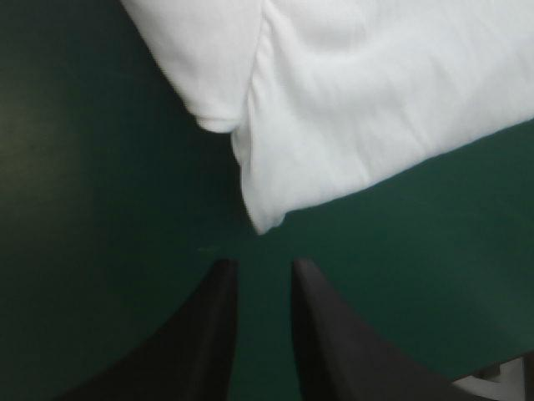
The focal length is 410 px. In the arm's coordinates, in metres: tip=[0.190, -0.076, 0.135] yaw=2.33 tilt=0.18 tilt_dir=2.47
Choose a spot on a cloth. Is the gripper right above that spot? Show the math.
Cloth: at (336, 93)
Going straight down, the gripper lands at: (241, 207)
Offset right in the image ≈ 0.033 m
Offset up in the image ≈ 0.050 m
Image right, in the arm's axes = (cos(yaw), sin(yaw)) = (cos(2.33), sin(2.33)) = (-0.688, 0.725)
Image up, in the arm's axes = (-sin(yaw), cos(yaw)) = (-0.725, -0.688)
Move = offset right * image right + offset up * image up = 0.033 * (-0.688, 0.725) + 0.050 * (-0.725, -0.688) = (-0.059, -0.010) m
Goal = tip + move = (0.190, -0.076) + (-0.059, -0.010) = (0.131, -0.086) m
Length of the move = sqrt((-0.059)^2 + (-0.010)^2) = 0.060 m
Lined up (within 0.02 m)? 0.060 >= 0.02, so no
